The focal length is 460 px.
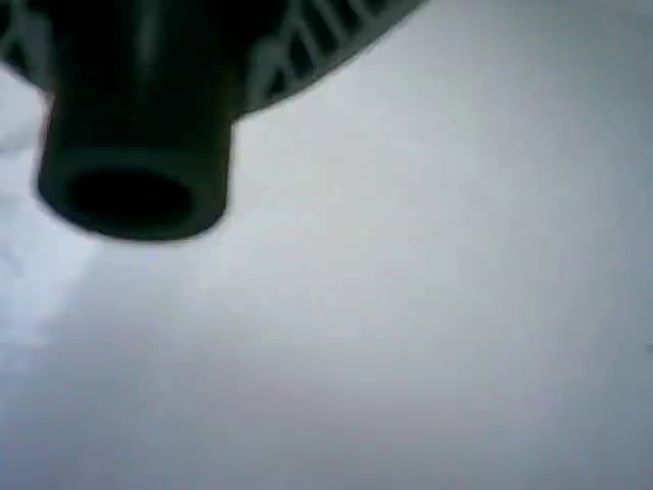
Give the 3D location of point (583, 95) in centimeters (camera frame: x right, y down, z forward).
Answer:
(8.8, -4.8, 15.7)

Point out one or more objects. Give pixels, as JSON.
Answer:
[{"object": "smooth black sleeve", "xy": [138, 164]}]

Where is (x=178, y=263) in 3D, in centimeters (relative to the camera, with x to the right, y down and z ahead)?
(-5.8, 1.1, 18.9)

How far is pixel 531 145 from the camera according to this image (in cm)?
16.4

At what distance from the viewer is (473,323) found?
0.196 meters

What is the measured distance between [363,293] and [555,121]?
0.095m

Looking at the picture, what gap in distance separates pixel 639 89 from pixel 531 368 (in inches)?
4.69

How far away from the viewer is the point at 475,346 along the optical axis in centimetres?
20.1

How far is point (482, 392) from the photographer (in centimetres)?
21.2

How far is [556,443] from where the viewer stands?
224 millimetres

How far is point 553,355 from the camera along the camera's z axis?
0.663 feet

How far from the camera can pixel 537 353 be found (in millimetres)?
202

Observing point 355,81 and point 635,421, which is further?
point 635,421

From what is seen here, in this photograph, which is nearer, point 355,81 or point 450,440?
point 355,81

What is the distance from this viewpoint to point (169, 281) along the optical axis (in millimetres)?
192

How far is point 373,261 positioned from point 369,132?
5.2cm

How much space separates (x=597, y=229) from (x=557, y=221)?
0.016m
